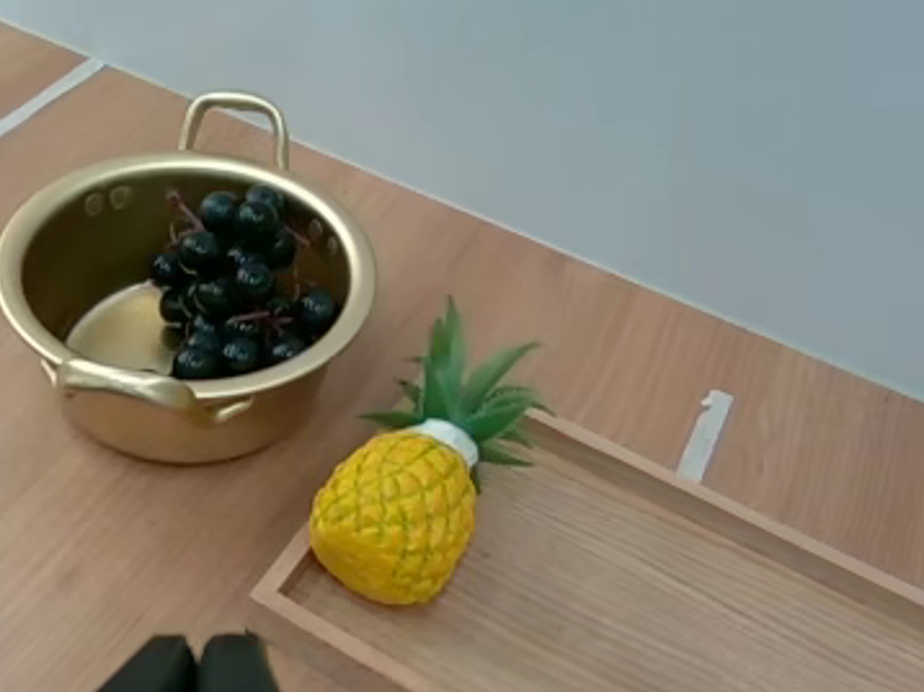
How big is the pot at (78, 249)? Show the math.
Real size ≈ 15.8 cm
Opposite edges: (116, 159), (283, 435)
Apparent size = √((283 - 116)² + (435 - 159)²) = 323 px
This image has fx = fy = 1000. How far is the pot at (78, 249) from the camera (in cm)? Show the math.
Depth = focal length · real size / apparent size = 1000 · 15.8 / 323 = 48.9 cm
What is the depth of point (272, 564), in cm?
39.5
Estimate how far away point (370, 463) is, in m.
0.383
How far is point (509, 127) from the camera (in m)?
0.552
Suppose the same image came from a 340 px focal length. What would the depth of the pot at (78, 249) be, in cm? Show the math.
Depth = focal length · real size / apparent size = 340 · 15.8 / 323 = 16.6 cm
